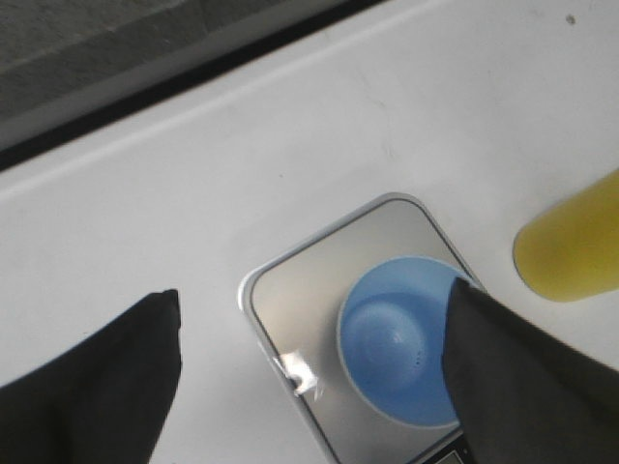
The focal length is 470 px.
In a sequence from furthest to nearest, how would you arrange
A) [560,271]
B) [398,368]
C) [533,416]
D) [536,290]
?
[536,290] > [560,271] > [398,368] > [533,416]

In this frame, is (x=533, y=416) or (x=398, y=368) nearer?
(x=533, y=416)

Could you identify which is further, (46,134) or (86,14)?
(46,134)

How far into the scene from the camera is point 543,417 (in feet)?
0.24

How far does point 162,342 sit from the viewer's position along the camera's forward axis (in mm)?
102

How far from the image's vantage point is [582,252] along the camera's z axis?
0.27 m

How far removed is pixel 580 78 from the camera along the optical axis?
410 mm

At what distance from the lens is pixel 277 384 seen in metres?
0.31

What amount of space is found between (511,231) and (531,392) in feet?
0.99

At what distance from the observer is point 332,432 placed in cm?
27.3

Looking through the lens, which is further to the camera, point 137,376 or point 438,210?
point 438,210

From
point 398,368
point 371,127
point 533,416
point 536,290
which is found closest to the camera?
point 533,416

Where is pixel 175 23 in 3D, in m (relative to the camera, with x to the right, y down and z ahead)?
(-0.085, -0.118, 0.300)

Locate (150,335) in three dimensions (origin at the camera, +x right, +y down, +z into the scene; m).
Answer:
(-0.032, 0.025, 0.096)

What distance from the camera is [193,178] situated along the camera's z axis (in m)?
0.36

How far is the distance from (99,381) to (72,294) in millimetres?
282

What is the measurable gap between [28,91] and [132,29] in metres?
0.07

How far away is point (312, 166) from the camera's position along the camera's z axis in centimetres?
36.6

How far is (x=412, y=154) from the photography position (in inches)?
14.76

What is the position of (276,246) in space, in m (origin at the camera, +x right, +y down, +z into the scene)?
(-0.025, 0.026, 0.342)

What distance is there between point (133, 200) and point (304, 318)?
0.512 feet

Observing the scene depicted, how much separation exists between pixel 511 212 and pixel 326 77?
0.18 meters

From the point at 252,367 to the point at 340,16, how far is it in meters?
0.30
